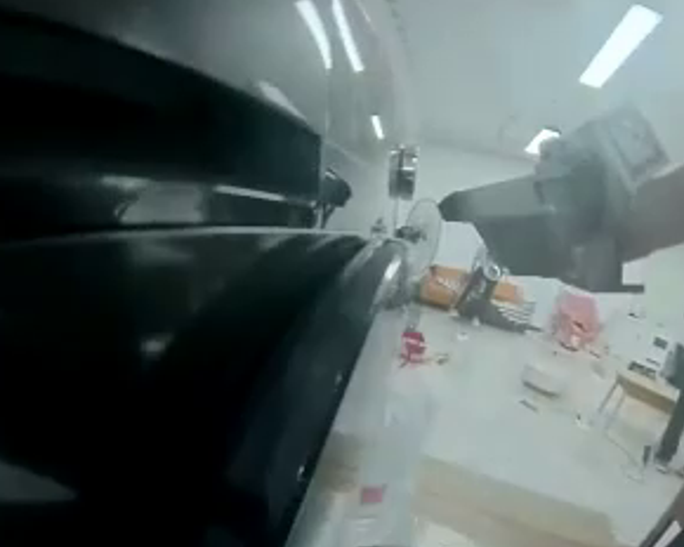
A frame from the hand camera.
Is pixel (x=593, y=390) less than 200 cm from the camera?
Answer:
no
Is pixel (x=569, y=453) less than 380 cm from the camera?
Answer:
yes
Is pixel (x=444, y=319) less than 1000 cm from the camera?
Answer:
yes
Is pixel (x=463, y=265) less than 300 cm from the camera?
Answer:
no
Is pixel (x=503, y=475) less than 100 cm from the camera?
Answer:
no
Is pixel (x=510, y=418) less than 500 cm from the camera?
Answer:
yes
